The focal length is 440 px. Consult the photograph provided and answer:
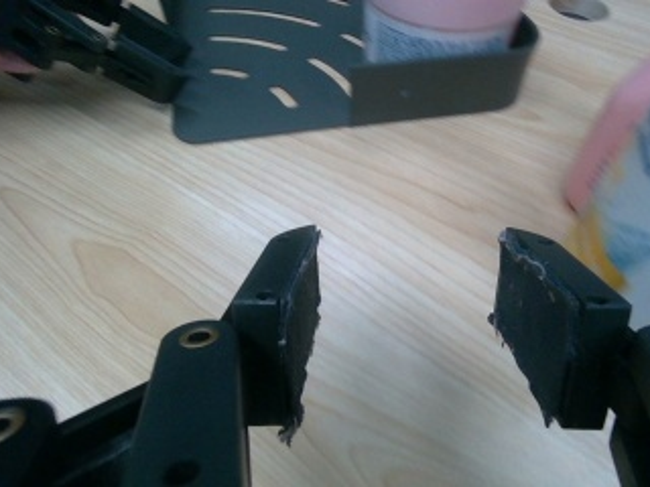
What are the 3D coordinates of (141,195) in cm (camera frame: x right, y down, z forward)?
(-9.4, -2.5, 23.5)

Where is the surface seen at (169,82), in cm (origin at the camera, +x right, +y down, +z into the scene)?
(-8.7, -9.1, 25.7)

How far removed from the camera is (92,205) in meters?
0.232

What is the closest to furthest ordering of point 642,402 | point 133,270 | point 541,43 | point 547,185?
point 642,402, point 133,270, point 547,185, point 541,43

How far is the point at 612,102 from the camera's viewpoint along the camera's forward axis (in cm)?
17.7

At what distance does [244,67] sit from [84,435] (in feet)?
0.899

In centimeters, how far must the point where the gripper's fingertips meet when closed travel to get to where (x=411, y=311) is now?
8.5

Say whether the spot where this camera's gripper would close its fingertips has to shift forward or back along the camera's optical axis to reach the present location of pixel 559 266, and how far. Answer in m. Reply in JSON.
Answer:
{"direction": "back", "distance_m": 0.030}

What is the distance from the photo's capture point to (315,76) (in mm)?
292

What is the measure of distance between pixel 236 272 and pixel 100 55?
0.446ft

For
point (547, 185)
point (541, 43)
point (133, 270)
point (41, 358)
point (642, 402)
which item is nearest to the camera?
point (642, 402)

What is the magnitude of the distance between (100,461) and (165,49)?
269mm

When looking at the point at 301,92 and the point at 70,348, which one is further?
the point at 301,92

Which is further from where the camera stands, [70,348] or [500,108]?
[500,108]

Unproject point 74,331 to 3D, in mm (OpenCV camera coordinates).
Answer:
(-103, 37, 191)

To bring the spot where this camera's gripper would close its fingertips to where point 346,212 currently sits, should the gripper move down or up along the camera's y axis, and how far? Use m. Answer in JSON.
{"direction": "up", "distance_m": 0.024}

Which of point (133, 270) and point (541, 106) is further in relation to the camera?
point (541, 106)

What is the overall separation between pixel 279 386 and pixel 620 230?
104mm

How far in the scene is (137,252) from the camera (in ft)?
0.702

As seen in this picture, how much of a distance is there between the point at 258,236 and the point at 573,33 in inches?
11.70

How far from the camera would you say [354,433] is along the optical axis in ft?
0.534

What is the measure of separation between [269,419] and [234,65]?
269 millimetres

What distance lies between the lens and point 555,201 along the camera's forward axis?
0.225 metres

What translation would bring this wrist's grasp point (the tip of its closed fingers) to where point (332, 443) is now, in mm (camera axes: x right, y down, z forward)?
(-16, 65, 50)

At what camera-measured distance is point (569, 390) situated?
0.072m

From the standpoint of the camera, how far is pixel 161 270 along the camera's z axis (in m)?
0.208

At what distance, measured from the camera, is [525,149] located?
0.249 metres
